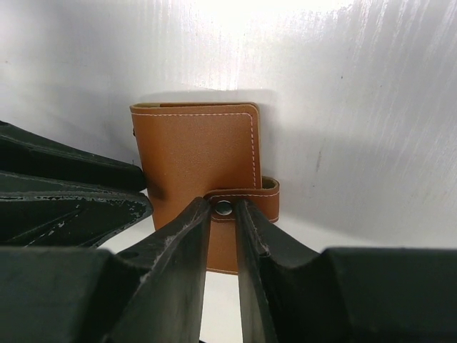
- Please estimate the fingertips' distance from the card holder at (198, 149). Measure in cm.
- 3.3 cm
